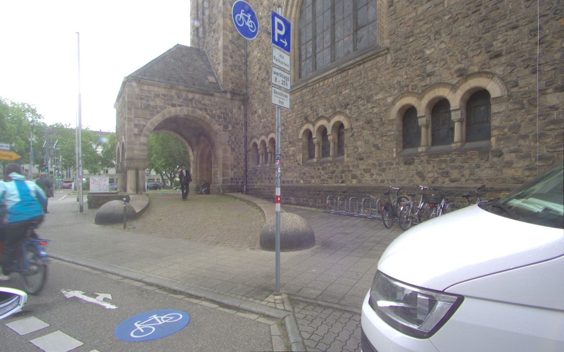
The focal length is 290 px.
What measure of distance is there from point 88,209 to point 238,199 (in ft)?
23.6

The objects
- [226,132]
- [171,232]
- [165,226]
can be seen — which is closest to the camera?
[171,232]

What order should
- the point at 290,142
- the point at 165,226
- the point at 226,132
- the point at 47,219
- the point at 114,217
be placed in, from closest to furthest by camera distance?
the point at 47,219
the point at 165,226
the point at 114,217
the point at 290,142
the point at 226,132

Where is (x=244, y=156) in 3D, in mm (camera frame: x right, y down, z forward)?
(-2543, -1600, 19335)

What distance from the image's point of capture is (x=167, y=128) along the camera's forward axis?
2230cm

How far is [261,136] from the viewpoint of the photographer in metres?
17.8

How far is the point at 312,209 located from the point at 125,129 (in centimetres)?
1164

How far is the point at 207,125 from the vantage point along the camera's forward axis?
18.3 metres

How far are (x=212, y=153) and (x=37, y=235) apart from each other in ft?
60.2

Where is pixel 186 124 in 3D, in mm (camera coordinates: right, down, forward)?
(-6677, -3852, 20211)

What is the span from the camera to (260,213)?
1133 centimetres

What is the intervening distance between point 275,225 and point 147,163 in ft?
40.3

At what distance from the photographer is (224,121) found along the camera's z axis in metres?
18.5

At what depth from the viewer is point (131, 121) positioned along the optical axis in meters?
15.6

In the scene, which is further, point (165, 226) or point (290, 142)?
point (290, 142)

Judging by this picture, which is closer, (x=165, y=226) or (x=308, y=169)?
(x=165, y=226)

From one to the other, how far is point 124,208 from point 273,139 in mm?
9220

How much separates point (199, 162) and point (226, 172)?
502cm

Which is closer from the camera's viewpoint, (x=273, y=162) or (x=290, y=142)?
(x=290, y=142)

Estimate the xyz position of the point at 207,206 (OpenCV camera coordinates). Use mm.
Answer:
(-3550, 1128, 13695)

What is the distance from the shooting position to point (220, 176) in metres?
18.8

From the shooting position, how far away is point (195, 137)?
866 inches

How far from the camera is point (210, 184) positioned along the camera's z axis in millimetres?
22433
